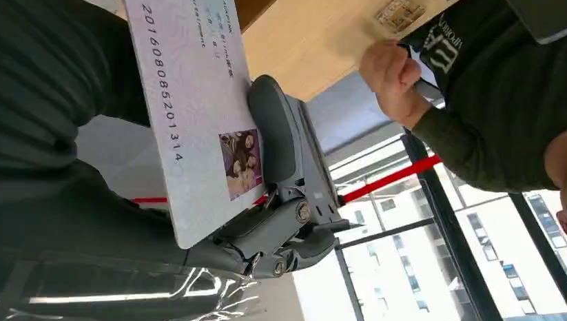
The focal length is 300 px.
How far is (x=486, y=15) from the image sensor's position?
2.309 ft

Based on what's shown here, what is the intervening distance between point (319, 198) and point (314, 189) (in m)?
0.044

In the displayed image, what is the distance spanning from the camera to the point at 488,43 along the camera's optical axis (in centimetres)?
70.4

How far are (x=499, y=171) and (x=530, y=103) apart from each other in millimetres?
161

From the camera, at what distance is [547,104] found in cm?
60.0

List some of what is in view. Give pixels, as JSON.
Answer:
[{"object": "card", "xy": [194, 110]}]

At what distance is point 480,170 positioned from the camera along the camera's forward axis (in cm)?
71.8

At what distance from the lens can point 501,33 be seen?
0.676 m

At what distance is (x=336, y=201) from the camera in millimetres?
1566

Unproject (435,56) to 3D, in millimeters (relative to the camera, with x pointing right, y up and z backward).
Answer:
(433, 297, -841)

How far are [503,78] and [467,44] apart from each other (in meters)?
0.136

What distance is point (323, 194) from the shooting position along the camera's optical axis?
1422 millimetres

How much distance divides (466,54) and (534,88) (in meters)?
0.190

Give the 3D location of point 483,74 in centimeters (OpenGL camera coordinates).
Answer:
(48.4, 20.9, -71.1)

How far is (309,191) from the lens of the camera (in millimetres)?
1338
